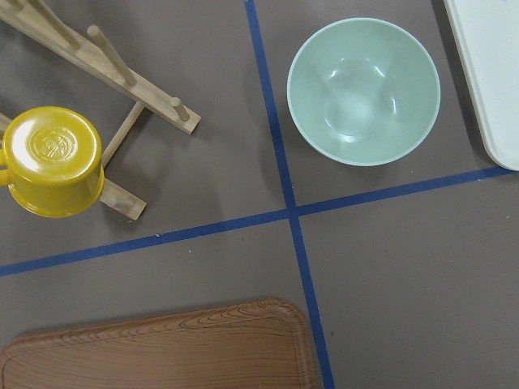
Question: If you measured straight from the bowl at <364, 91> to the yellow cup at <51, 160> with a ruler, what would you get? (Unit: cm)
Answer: 28.5 centimeters

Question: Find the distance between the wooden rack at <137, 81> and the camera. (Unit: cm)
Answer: 35.6 centimeters

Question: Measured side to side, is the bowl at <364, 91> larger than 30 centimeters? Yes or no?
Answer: no

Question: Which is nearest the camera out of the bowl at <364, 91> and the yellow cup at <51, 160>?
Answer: the yellow cup

